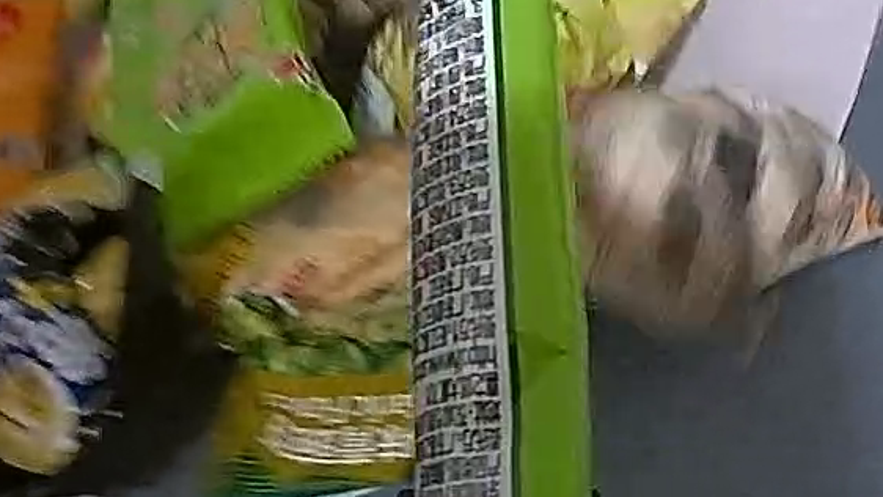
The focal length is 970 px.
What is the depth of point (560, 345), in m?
0.084
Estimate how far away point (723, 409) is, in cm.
24.7
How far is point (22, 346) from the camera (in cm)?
18.7
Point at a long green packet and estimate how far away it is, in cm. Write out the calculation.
Pixel: (501, 412)
Endpoints: (417, 474), (592, 470)
Size in the image = sqrt((592 - 417)^2 + (474 - 470)^2) = 175 px
Real size ≈ 1.5 cm
Depth = focal length * real size / size in the image = 970 * 1.5 / 175 = 8.3 cm
